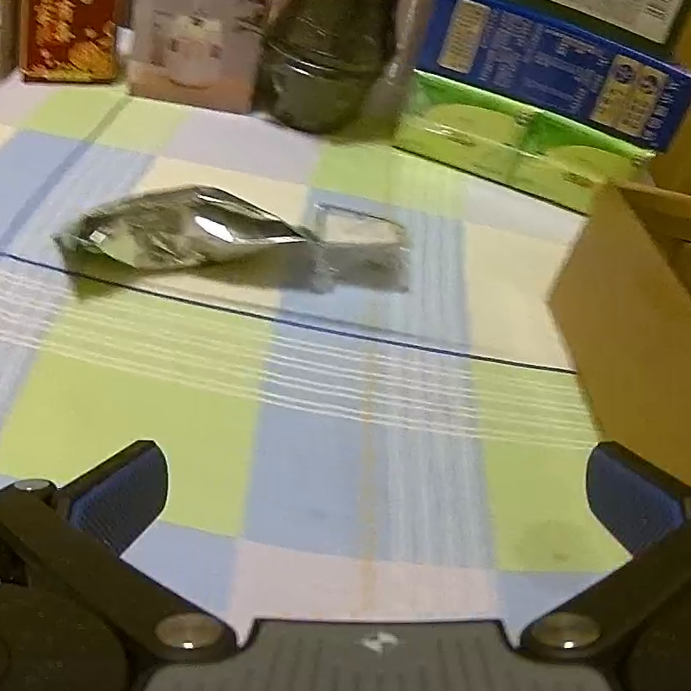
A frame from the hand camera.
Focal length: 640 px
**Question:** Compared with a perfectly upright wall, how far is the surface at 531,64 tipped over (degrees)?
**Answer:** 0 degrees

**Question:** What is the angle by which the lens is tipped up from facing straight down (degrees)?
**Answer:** 45 degrees

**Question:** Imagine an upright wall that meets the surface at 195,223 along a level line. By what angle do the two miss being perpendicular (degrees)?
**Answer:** 63 degrees

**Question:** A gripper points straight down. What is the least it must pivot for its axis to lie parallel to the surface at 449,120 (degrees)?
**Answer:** 2 degrees

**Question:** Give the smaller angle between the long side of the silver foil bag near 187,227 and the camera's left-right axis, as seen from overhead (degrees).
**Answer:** 16 degrees

